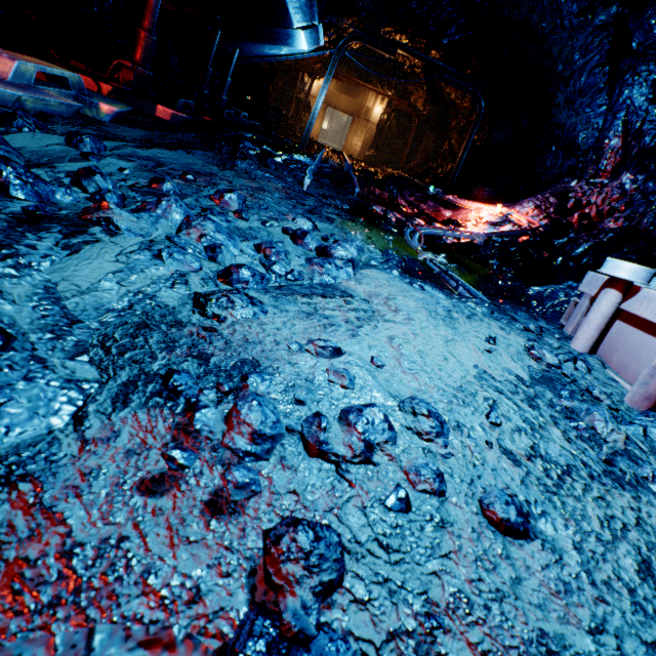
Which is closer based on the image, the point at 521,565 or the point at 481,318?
the point at 521,565

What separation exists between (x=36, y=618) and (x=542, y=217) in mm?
7246

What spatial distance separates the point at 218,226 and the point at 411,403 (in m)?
1.45

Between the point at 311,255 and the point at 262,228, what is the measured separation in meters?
0.41

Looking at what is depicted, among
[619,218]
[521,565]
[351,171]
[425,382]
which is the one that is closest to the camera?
[521,565]

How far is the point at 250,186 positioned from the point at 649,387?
133 inches

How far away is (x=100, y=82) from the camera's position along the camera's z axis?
459cm

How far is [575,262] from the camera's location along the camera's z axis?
4.49 metres

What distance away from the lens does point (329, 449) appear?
776 mm

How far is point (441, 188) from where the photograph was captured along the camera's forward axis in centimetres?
1091

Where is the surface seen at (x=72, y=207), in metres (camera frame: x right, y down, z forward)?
(-1.17, -0.55, 1.50)

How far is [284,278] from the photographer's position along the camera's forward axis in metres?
1.82

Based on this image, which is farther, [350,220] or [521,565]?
[350,220]

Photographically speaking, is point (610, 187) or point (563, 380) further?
point (610, 187)

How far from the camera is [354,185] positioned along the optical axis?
616 cm

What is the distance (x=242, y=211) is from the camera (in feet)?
7.61

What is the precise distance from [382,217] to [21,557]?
4926 millimetres

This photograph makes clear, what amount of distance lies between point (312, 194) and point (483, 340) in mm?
3271

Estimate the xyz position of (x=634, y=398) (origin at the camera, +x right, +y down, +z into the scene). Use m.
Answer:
(1.58, 0.36, 1.69)

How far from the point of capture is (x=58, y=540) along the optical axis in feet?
1.63

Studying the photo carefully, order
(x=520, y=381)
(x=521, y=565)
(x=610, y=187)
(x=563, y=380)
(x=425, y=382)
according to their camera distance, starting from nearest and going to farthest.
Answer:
(x=521, y=565)
(x=425, y=382)
(x=520, y=381)
(x=563, y=380)
(x=610, y=187)

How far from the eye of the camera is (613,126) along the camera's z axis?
6023 millimetres

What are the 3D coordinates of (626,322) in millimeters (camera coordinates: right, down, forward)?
(1941, -37, 2131)
